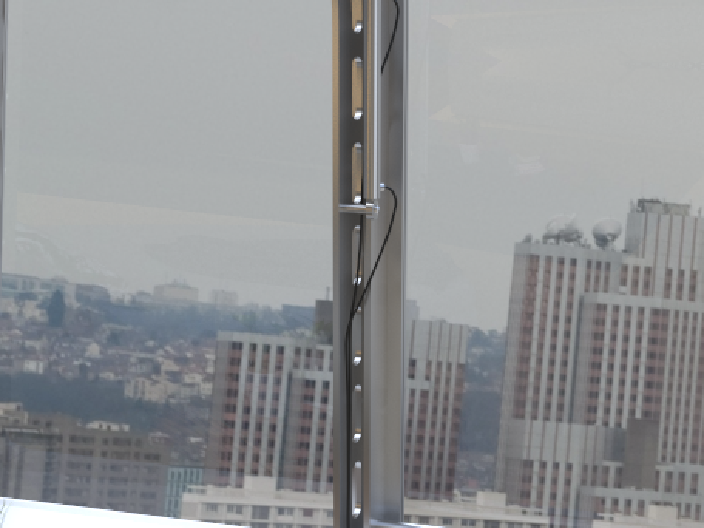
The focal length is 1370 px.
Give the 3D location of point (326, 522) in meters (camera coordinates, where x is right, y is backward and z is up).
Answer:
(-0.10, -5.33, -1.01)

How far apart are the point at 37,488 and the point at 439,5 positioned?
2.61 metres

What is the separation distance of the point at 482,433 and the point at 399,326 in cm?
50

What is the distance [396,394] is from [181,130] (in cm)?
128

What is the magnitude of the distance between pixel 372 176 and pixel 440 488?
125cm

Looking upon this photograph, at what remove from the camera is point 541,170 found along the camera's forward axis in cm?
482

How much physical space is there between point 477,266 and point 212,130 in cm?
113

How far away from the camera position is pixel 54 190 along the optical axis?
5.51 m

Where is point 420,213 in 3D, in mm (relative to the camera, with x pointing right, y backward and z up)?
(252, -5002, 181)

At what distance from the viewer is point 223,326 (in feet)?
17.6

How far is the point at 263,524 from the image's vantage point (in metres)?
5.43

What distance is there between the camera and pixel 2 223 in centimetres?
562

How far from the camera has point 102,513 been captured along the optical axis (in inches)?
221

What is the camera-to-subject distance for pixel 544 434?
4970 millimetres

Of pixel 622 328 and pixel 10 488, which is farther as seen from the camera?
pixel 10 488

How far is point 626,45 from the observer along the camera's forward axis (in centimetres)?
465

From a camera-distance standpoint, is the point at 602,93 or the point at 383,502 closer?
the point at 602,93

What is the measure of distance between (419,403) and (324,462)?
1.53ft

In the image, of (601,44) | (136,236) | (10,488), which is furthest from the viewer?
(10,488)

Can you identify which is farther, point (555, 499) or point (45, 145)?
point (45, 145)

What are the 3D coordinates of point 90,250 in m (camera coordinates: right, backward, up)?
(-1.02, -5.50, 0.05)

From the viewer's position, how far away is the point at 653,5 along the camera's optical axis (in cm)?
460

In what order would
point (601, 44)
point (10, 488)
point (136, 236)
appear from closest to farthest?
point (601, 44) → point (136, 236) → point (10, 488)
